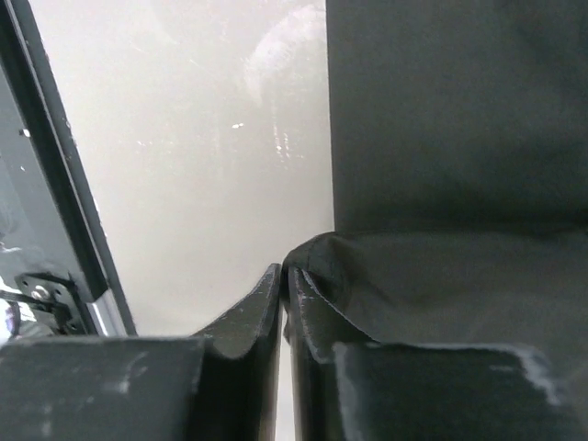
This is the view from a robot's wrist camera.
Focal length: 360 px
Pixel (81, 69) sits twenty centimetres from the camera.
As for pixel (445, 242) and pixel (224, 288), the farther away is pixel (224, 288).
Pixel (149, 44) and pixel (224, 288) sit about fifteen centimetres from each other.
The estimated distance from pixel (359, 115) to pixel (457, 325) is eleven centimetres.
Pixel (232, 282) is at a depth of twenty-four centimetres.
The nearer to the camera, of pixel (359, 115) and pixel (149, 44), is pixel (359, 115).
